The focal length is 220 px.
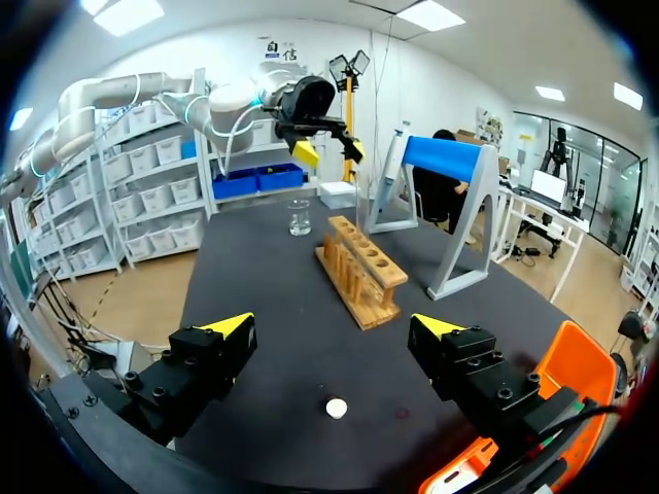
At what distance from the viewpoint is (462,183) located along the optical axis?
5.179ft

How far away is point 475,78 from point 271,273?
4.90m

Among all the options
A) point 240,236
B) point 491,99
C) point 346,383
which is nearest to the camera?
point 346,383

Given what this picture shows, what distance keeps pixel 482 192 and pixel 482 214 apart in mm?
3394

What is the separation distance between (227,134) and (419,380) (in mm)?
575

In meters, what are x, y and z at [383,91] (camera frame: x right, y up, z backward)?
(0.659, 1.992, -2.350)

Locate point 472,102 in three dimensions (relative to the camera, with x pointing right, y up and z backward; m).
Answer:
(2.631, 2.633, -2.890)

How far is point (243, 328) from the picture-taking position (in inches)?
3.47

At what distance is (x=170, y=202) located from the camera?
1.70m

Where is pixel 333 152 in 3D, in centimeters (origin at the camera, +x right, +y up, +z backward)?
(-1.2, 106.2, -248.9)

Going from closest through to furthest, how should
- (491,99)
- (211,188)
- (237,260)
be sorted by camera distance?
(237,260) → (211,188) → (491,99)

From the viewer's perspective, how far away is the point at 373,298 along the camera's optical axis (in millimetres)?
349

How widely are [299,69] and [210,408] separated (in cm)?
275.9

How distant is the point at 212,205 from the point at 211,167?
488mm

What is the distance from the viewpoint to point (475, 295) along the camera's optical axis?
34.8 centimetres

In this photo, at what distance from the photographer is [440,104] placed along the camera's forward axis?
2.72 meters

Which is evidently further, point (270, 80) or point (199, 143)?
point (199, 143)

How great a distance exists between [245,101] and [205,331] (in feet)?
1.50

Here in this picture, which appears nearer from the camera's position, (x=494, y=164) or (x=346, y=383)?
(x=346, y=383)

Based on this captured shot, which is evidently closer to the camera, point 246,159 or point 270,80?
point 270,80

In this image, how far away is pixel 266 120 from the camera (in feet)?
5.36

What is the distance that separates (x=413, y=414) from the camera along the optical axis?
7.08 inches

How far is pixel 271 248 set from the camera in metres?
0.53
